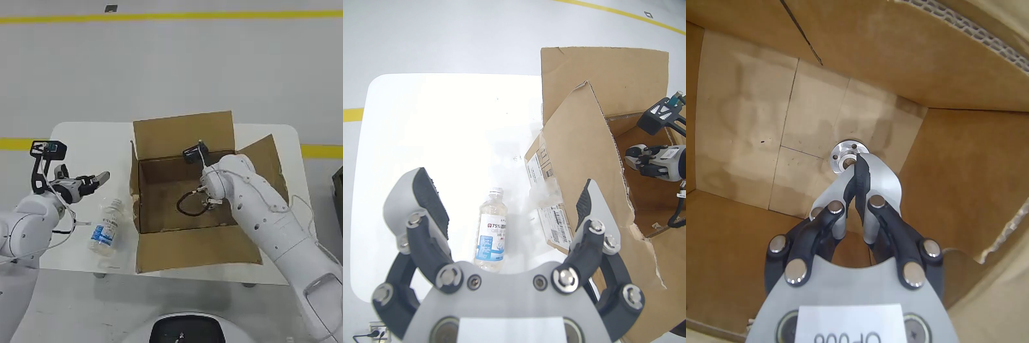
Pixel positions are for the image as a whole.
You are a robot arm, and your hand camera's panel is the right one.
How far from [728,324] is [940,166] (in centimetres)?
23.3

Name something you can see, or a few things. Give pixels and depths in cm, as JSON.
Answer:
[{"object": "round metal flange", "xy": [843, 155], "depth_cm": 20.5}]

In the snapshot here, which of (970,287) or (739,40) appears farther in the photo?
(739,40)

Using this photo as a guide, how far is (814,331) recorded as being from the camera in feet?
0.147

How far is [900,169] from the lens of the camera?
23.2cm

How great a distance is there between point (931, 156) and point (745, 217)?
0.862 ft

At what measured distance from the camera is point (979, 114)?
0.116 meters

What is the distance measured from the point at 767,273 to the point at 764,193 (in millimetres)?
205

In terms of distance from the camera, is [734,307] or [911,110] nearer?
[734,307]

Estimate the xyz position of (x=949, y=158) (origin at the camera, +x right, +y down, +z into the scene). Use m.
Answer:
(0.085, -0.012, 0.139)

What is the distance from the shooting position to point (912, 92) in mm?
152

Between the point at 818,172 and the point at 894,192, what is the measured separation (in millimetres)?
159

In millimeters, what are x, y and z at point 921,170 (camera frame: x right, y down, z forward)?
(74, -1, 180)

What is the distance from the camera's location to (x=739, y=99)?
183 mm

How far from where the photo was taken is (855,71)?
15.0 cm

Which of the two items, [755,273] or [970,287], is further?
[755,273]

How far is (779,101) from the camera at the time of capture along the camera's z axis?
0.614ft

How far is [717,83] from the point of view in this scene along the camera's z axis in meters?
0.172
